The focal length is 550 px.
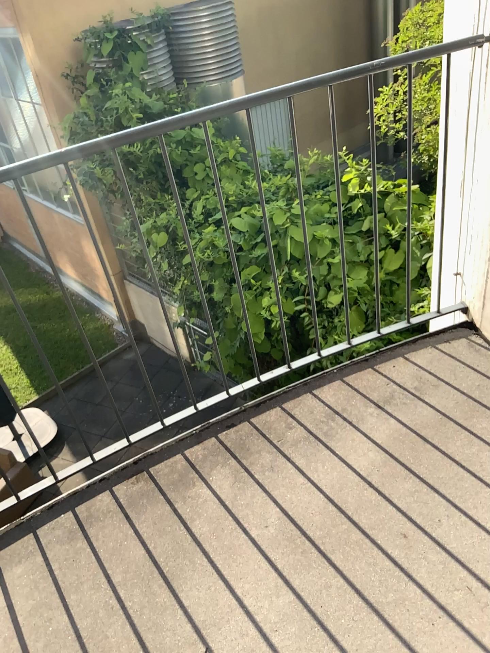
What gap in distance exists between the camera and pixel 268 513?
5.30ft

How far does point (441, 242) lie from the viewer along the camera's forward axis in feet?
7.42

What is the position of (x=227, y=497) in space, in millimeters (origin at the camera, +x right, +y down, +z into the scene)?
(-58, 528, 1678)

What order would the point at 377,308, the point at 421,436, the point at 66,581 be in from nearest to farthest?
the point at 66,581
the point at 421,436
the point at 377,308

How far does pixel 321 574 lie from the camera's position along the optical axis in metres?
1.44

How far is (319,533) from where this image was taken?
5.04 feet

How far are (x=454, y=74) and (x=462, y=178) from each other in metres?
0.35

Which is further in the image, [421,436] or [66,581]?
[421,436]

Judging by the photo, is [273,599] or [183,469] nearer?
[273,599]

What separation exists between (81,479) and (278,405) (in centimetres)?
71

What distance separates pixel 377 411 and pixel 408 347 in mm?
352

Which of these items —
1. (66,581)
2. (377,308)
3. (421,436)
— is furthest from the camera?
(377,308)

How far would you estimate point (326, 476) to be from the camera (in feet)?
5.53

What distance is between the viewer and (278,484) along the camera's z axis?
1.69 m

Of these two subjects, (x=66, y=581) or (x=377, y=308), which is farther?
(x=377, y=308)

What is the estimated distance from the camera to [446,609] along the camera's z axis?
4.33ft

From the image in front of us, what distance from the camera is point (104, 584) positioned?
4.94 feet

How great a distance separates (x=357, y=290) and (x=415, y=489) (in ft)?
9.04

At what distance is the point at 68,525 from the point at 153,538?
0.93ft

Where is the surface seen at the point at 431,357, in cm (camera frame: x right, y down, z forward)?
(69, 12, 204)

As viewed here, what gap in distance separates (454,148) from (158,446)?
4.91 ft

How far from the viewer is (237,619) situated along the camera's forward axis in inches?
53.9

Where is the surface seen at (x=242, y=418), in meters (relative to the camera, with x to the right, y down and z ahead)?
(-0.01, 0.33, 1.95)
